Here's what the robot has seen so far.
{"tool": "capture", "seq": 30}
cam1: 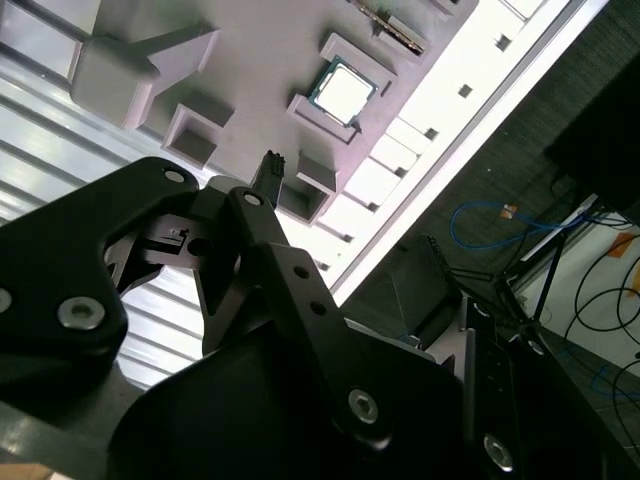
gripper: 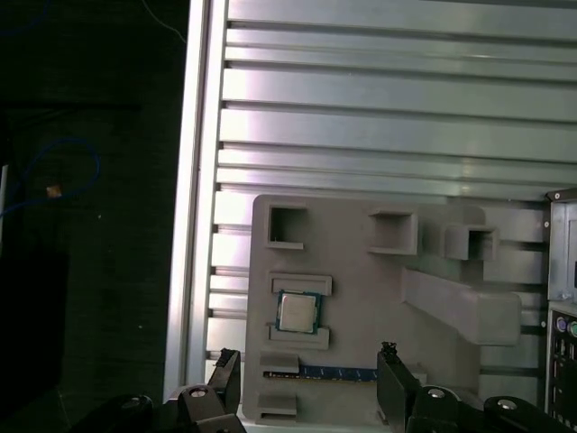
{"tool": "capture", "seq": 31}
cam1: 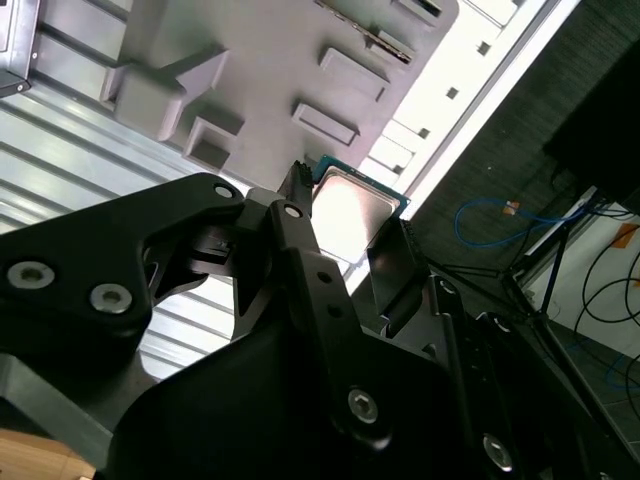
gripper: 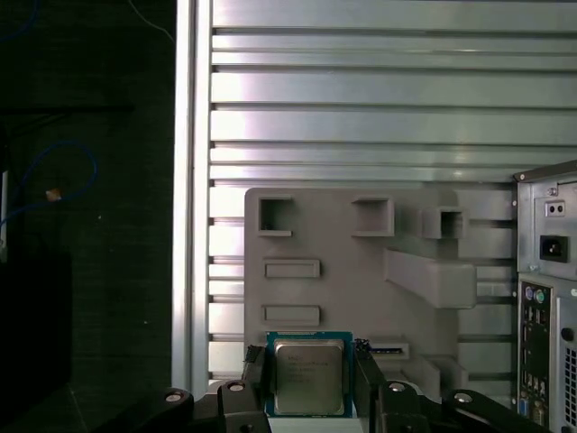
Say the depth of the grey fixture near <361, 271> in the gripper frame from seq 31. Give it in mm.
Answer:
362 mm.
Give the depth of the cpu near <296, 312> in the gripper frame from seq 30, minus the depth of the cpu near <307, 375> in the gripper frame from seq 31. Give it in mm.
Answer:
173 mm.
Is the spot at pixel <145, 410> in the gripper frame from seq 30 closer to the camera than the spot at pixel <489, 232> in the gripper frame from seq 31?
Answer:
Yes.
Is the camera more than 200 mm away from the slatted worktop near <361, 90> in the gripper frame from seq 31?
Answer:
Yes.
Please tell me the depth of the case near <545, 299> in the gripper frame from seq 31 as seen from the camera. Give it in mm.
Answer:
321 mm.
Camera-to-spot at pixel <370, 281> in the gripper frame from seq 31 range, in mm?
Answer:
362 mm.
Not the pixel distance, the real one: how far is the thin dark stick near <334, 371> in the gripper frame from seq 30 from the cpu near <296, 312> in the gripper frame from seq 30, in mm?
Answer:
65 mm.
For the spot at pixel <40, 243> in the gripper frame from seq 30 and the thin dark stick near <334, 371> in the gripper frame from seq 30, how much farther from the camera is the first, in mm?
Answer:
876 mm.
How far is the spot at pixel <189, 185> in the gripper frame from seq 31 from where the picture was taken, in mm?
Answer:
372 mm.
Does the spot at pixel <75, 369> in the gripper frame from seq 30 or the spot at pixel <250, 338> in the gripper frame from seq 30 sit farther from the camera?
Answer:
The spot at pixel <75, 369> in the gripper frame from seq 30.
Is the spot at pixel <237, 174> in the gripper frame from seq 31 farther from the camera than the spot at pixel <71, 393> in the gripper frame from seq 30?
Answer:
No.
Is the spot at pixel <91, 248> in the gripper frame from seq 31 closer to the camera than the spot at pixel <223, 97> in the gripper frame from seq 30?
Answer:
No.
